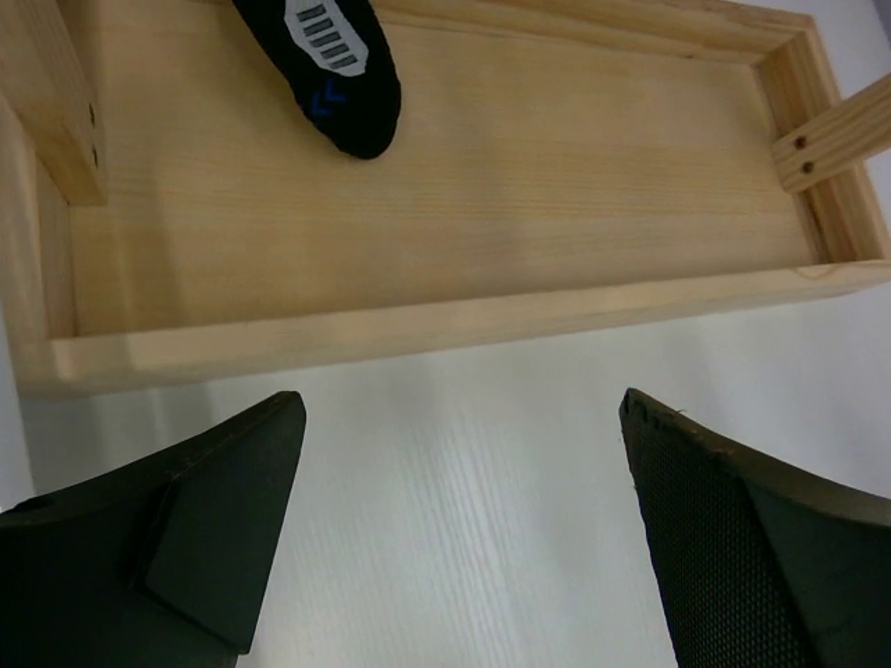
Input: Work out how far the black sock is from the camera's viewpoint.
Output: approx. 280 millimetres
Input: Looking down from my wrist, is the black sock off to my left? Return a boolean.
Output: true
